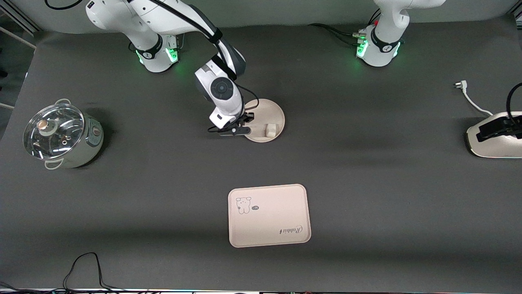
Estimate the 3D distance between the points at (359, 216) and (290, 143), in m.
0.389
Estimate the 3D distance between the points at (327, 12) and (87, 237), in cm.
141.8
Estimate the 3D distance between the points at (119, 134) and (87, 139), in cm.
13.6
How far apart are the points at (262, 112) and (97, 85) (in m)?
0.804
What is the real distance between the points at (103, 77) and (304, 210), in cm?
111.6
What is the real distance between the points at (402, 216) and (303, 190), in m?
0.376
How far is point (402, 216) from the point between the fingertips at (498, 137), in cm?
45.1
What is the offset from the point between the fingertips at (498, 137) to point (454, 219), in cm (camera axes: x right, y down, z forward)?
13.6, 29.0, 33.6
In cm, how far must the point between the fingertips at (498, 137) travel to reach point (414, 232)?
47.0
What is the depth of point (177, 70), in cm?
127.0
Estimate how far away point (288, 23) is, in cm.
133.0
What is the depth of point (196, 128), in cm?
115.9
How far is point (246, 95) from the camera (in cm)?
120.2
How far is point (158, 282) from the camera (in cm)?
95.1
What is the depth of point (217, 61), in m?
0.825
